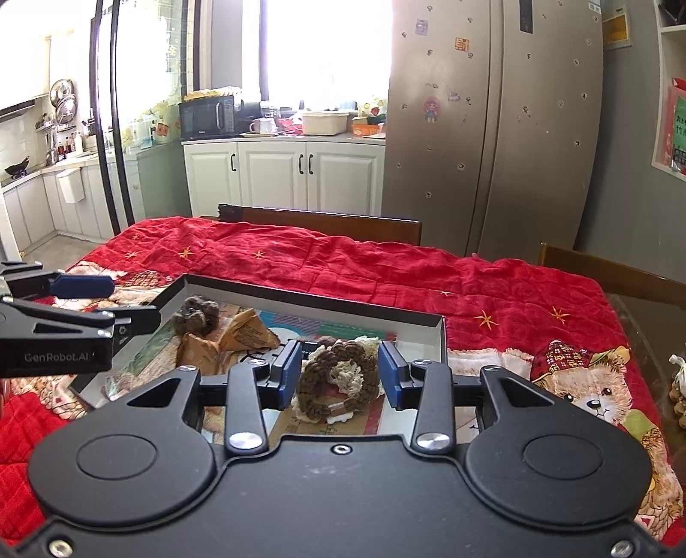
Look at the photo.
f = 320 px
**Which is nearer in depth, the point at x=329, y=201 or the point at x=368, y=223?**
The point at x=368, y=223 is in front.

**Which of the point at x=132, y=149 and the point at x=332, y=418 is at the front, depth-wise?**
The point at x=332, y=418 is closer to the camera.

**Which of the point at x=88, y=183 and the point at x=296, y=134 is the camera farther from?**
the point at x=88, y=183

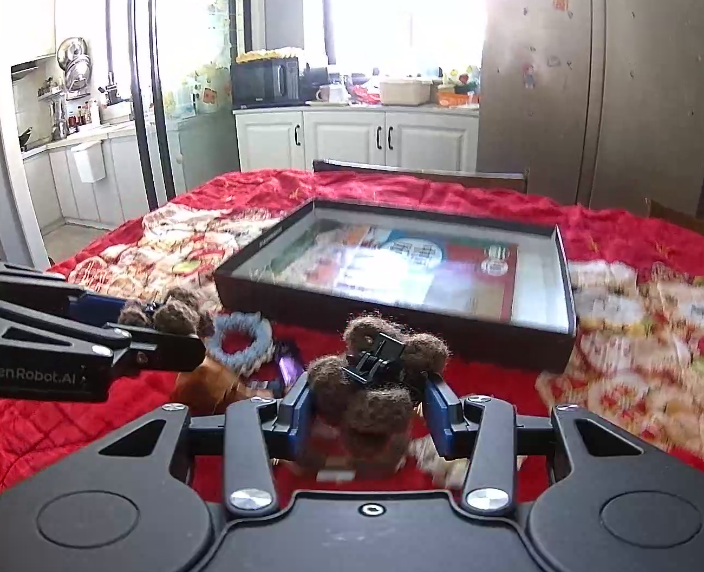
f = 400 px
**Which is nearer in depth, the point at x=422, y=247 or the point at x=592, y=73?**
The point at x=422, y=247 is in front.

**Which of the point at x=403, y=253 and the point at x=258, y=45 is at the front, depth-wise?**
The point at x=403, y=253 is closer to the camera.

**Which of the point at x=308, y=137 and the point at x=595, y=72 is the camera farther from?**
the point at x=308, y=137

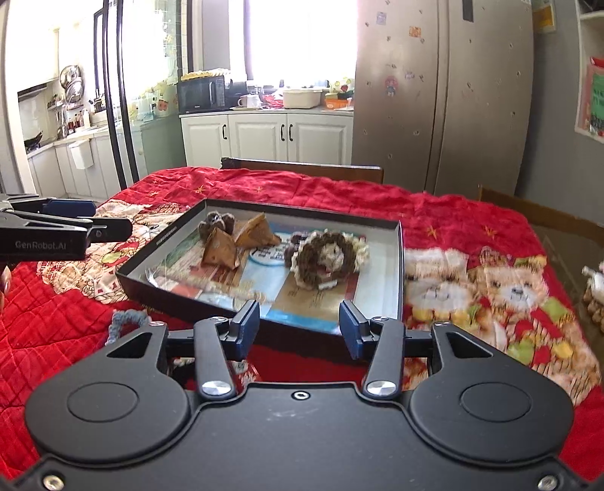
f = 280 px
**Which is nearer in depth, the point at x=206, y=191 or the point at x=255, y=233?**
The point at x=255, y=233 is in front.

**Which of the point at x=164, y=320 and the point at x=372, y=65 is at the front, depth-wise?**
The point at x=164, y=320 is closer to the camera.

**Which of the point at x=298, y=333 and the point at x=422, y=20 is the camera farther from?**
the point at x=422, y=20

